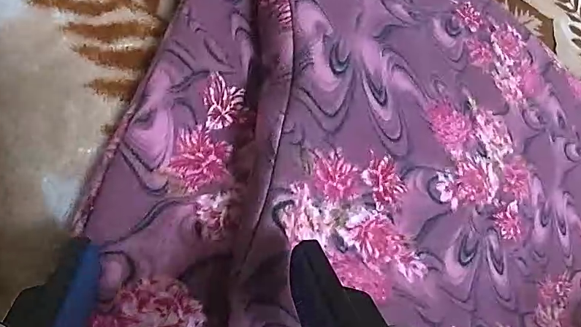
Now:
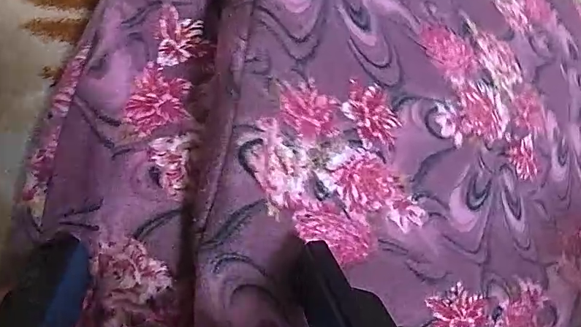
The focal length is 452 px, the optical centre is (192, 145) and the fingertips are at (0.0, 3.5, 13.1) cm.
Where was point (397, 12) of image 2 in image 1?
[410, 91]
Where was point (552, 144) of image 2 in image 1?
[535, 208]
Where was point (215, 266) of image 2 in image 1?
[246, 306]
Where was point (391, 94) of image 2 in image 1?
[400, 164]
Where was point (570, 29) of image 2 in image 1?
[560, 101]
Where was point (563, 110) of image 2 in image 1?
[548, 176]
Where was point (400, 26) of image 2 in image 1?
[412, 104]
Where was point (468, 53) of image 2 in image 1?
[467, 127]
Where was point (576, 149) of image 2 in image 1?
[558, 212]
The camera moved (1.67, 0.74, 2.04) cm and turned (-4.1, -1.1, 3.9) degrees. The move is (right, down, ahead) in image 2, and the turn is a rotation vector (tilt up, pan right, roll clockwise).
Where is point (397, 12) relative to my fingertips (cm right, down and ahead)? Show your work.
Same point in image 1: (410, 91)
Lens distortion: too large to triangulate
Depth by eye ≈ 14.5 cm
Right of the camera ≈ 7.4 cm
Down from the camera ≈ -4.7 cm
Offset = (right, down, depth) - fingertips = (7.4, -4.7, 14.5) - (0.0, 3.5, 13.1) = (7.4, -8.2, 1.4) cm
Would the fingertips close on that exact spot? no
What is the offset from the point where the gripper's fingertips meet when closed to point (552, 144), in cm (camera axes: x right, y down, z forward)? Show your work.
Same point in image 1: (535, 208)
Lens distortion: too large to triangulate
Depth by eye ≈ 15.8 cm
Right of the camera ≈ 16.5 cm
Down from the camera ≈ 0.0 cm
Offset = (right, down, depth) - fingertips = (16.5, 0.0, 15.8) - (0.0, 3.5, 13.1) = (16.5, -3.5, 2.7) cm
Would the fingertips close on that exact spot? no
